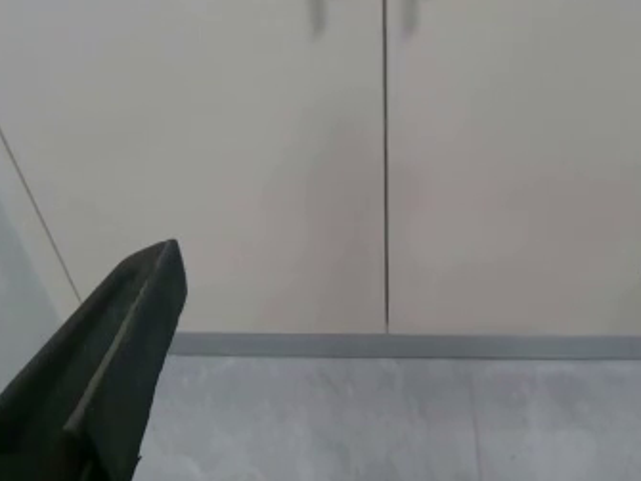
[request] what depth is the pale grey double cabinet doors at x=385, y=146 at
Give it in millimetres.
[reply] 692 mm
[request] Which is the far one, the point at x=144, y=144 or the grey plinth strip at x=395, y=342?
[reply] The grey plinth strip at x=395, y=342
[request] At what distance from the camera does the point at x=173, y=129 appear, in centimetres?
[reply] 69.6 cm
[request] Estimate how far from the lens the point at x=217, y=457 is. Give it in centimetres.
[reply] 89.3 cm
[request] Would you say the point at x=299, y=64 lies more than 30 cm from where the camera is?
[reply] Yes
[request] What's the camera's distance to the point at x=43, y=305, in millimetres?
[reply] 860 mm
